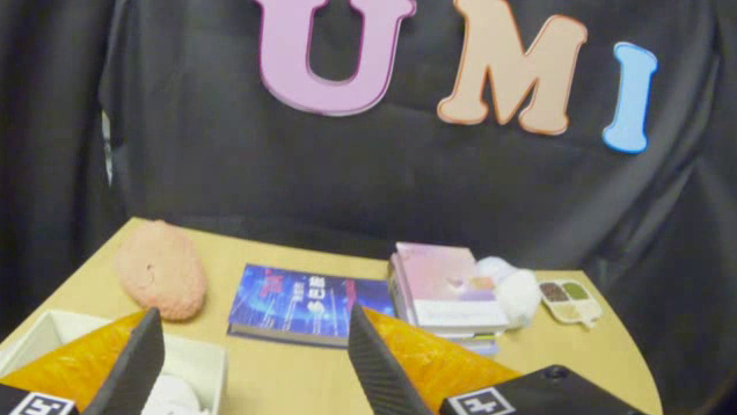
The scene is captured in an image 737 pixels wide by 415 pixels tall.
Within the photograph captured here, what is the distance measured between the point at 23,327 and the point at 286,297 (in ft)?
1.395

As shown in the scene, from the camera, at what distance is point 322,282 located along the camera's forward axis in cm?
63.6

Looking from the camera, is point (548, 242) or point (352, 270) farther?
point (548, 242)

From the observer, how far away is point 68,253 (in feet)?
2.210

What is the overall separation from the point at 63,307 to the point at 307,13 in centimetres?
76.2

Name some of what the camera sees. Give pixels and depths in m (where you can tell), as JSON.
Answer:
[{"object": "small palette-like tray", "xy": [568, 299], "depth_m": 0.730}, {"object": "blue book", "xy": [305, 305], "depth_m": 0.569}, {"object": "white storage box", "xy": [214, 390]}]

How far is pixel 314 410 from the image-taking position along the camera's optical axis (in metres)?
0.424

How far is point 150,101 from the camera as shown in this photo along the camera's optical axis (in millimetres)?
695

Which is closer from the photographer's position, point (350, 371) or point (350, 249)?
point (350, 371)

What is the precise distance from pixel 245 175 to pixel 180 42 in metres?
0.369

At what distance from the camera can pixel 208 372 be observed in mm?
313

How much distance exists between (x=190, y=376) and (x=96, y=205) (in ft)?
2.155

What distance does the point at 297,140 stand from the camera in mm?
773

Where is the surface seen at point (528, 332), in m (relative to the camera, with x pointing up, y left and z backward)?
(-0.270, -0.318, -0.644)

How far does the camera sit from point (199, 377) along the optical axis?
31.6 cm

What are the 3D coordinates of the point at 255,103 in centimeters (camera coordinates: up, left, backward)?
(24.5, 22.7, -73.0)

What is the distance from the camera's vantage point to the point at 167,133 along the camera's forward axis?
2.443 ft
